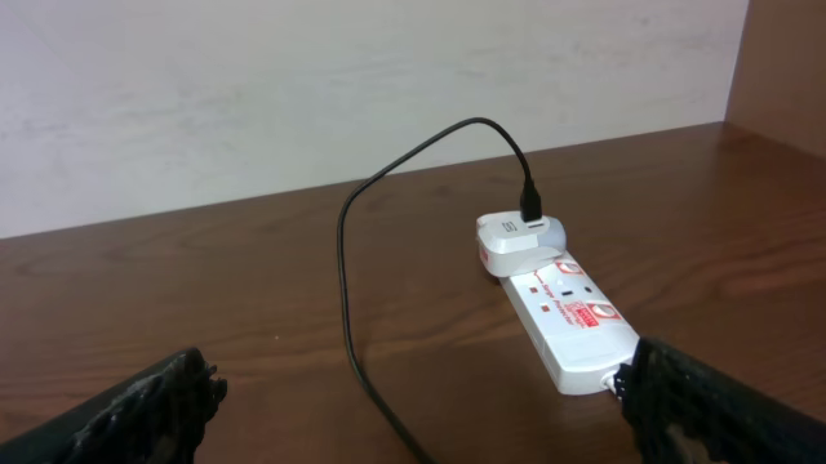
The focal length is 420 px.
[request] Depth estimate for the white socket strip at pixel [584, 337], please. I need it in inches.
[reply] 11.0 in
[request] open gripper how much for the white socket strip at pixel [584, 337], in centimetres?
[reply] 6.5 cm
